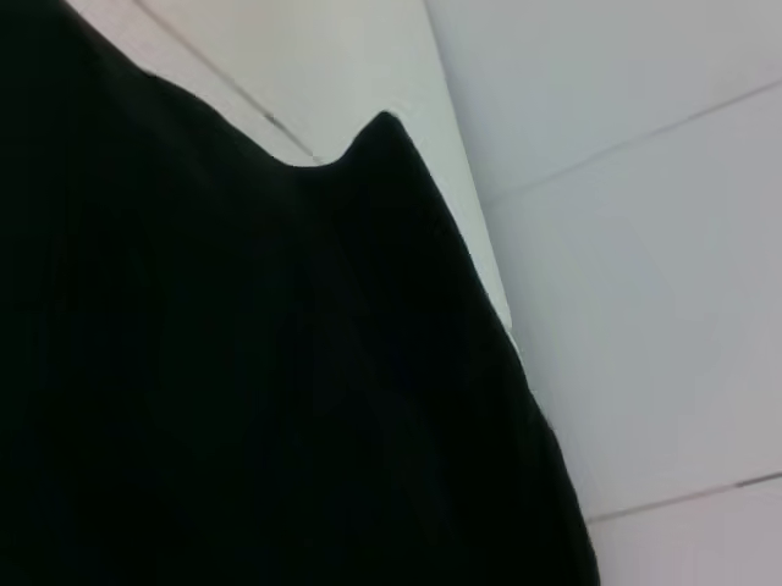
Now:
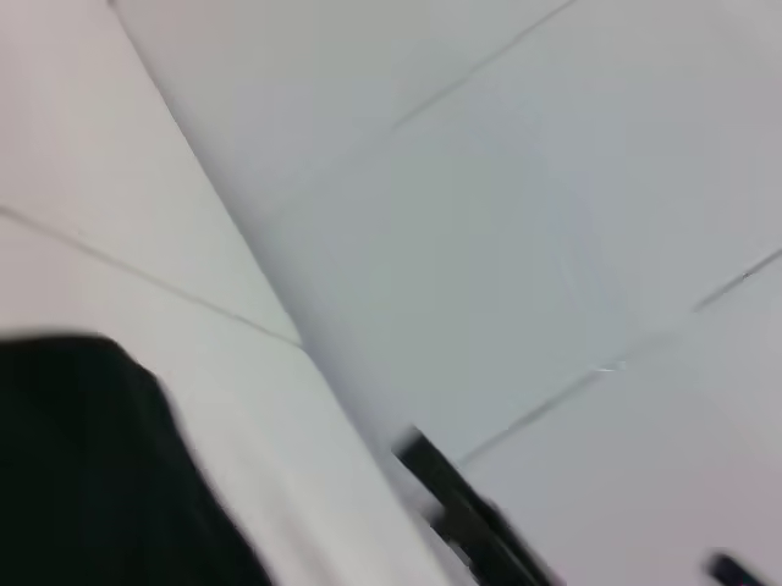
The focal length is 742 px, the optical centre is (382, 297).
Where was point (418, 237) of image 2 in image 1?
[668, 235]
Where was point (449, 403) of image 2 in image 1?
[650, 430]
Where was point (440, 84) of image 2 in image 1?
[748, 65]
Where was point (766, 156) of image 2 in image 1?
out of view
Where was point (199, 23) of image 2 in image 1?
out of view
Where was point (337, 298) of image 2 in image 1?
[553, 278]
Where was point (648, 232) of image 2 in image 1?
out of view
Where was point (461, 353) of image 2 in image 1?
[681, 379]
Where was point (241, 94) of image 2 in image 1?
[511, 33]
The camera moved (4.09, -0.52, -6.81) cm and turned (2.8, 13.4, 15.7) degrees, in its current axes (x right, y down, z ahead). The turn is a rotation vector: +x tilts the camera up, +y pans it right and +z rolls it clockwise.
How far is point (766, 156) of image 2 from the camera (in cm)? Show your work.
Match in image 1: out of view, so can't triangulate
Estimated depth ≈ 77.3 cm
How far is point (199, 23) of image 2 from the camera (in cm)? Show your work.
Match in image 1: out of view, so can't triangulate
Estimated depth ≈ 95.1 cm
